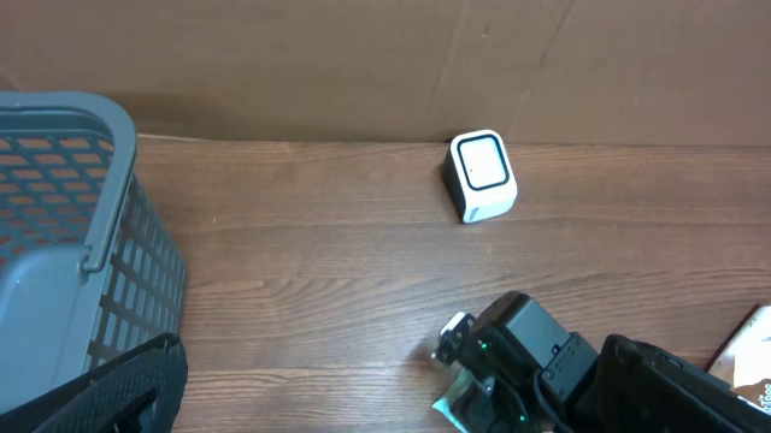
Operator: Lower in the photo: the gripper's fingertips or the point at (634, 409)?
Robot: The point at (634, 409).
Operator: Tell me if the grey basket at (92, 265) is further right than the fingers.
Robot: no
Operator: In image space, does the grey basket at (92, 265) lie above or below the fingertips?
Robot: Above.
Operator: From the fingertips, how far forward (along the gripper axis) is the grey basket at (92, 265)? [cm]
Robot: Roughly 17.4 cm.
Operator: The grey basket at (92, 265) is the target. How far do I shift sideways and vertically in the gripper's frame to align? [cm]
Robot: Left by 22.2 cm, down by 8.8 cm.
